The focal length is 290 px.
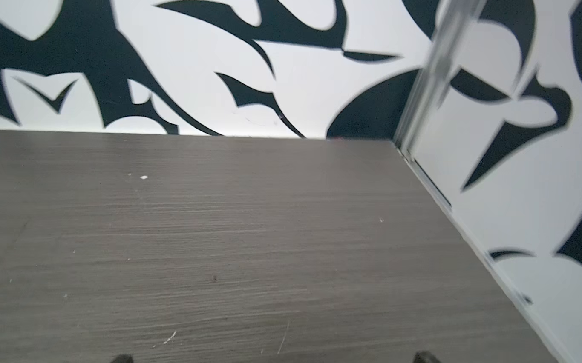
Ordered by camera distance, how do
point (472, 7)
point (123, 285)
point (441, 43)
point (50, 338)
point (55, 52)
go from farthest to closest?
point (441, 43) > point (472, 7) > point (55, 52) > point (123, 285) > point (50, 338)

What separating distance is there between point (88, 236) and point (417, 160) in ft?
1.728

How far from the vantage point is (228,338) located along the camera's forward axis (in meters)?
0.225

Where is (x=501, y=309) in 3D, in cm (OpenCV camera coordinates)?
(20.6, 11.9, 28.6)

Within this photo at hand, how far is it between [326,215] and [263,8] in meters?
0.291

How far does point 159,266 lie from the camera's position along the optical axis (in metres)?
0.266

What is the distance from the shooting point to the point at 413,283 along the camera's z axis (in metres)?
0.294

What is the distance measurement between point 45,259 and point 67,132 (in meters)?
0.234

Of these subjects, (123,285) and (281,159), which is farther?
(281,159)

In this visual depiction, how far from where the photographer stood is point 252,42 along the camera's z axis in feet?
1.458

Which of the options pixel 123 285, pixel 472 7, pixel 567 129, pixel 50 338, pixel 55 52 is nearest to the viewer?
pixel 50 338

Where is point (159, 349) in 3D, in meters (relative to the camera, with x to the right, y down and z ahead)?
(-0.103, 0.124, 0.211)

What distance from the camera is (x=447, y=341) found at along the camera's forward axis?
0.827 ft

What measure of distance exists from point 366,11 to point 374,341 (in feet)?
1.387

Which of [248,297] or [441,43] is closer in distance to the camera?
[248,297]

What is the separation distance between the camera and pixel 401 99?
1.783ft

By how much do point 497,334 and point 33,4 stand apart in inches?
24.99

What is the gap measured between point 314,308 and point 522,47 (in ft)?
1.252

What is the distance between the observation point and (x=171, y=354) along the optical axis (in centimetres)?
20.9

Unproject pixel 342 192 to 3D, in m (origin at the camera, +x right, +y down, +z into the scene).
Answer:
(0.069, 0.016, 0.394)

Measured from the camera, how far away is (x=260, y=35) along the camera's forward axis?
44.1cm

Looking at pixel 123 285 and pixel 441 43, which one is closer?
pixel 123 285

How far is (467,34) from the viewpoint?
451mm
